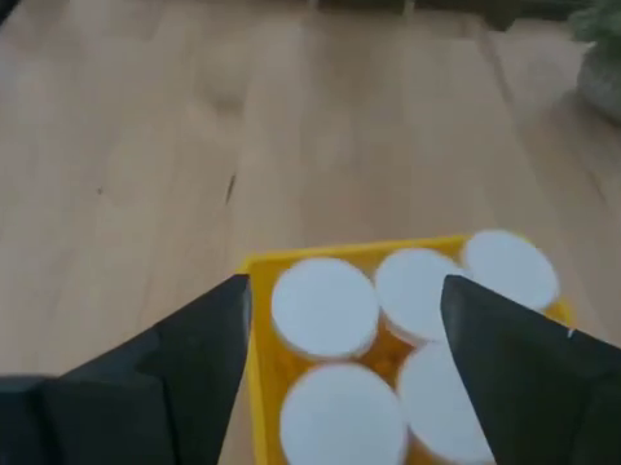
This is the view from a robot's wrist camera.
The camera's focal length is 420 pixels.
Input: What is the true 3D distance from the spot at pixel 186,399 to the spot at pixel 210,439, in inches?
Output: roughly 0.7 inches
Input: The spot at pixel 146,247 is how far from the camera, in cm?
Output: roughly 25.0 centimetres
